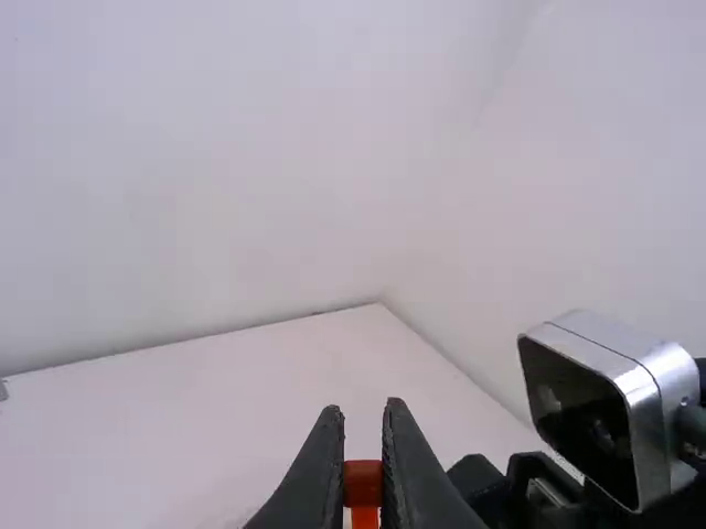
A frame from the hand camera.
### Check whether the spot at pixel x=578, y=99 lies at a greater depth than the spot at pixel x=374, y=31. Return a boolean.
True

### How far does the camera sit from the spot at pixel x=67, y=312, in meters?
0.49 metres.

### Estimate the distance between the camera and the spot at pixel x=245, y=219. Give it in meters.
0.61 metres.

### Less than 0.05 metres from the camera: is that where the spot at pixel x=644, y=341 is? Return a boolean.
False

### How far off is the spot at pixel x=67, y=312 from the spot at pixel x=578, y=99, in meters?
0.90 metres.

